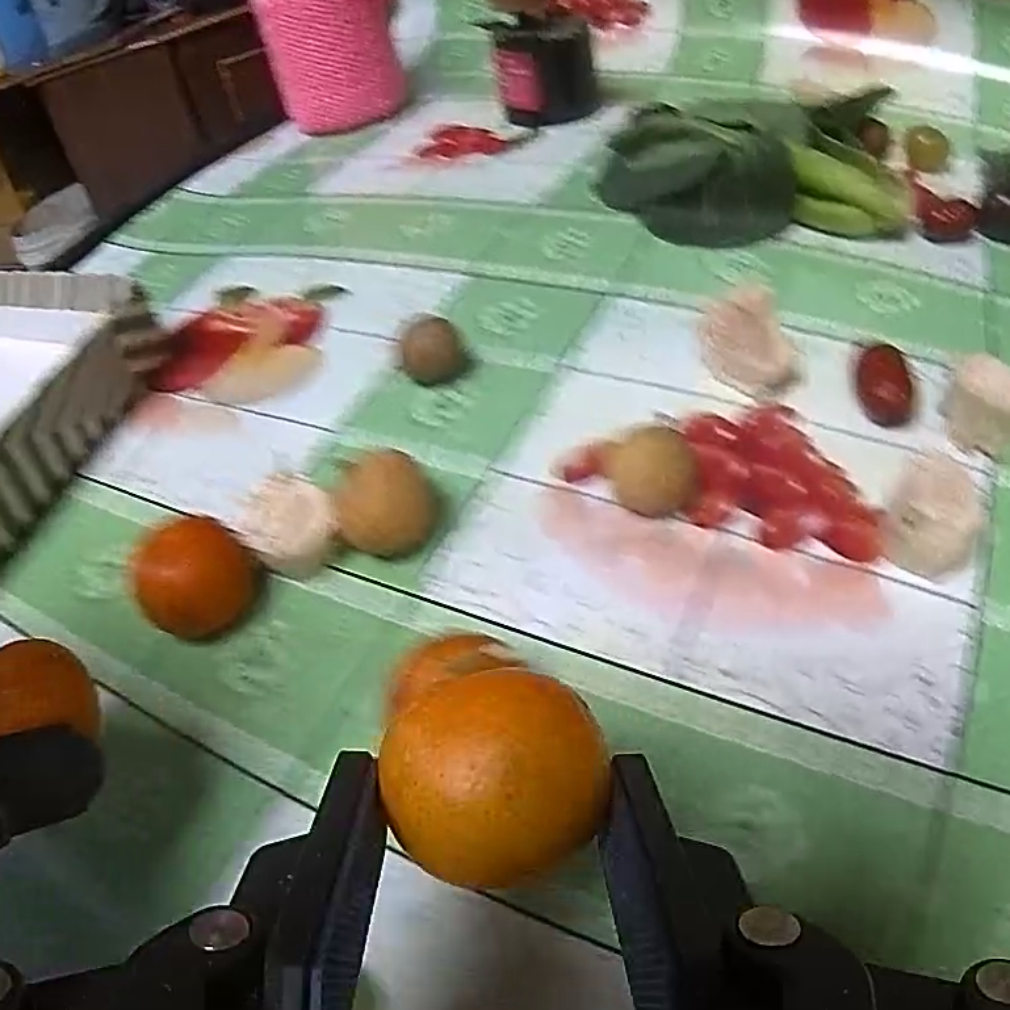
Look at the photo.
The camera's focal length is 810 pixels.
Someone ordered these by distance from the lens, farthest first: the largest orange located at [498, 763], then the dark jar. Is that wrong or correct?
A. wrong
B. correct
A

After exchanging the positions of the largest orange located at [498, 763] and the dark jar, would the camera see the dark jar as the nearer of the two?
A. no
B. yes
B

